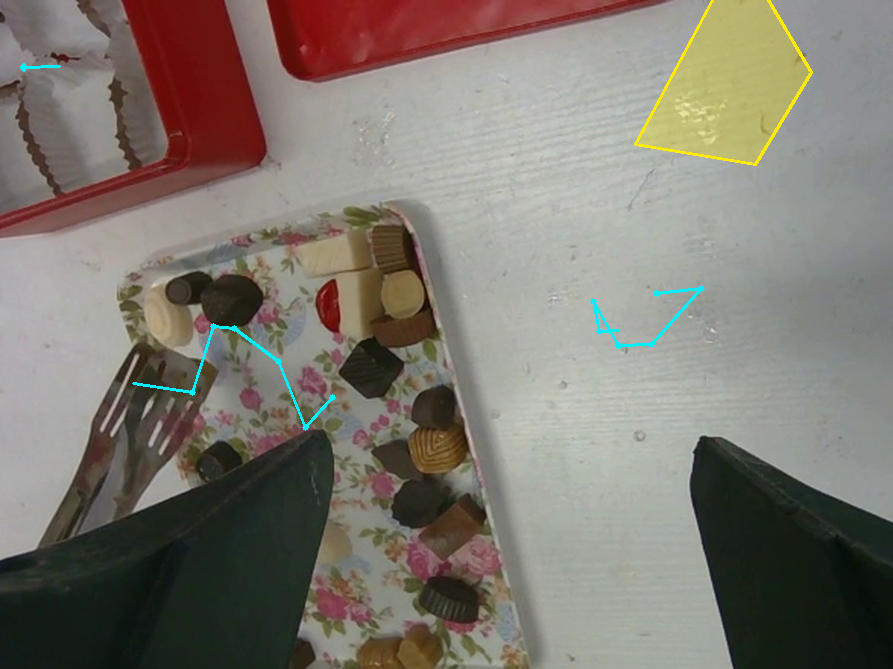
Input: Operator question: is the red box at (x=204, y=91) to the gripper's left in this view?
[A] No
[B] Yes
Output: [B] Yes
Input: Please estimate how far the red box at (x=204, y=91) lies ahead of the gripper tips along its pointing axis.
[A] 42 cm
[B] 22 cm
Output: [B] 22 cm
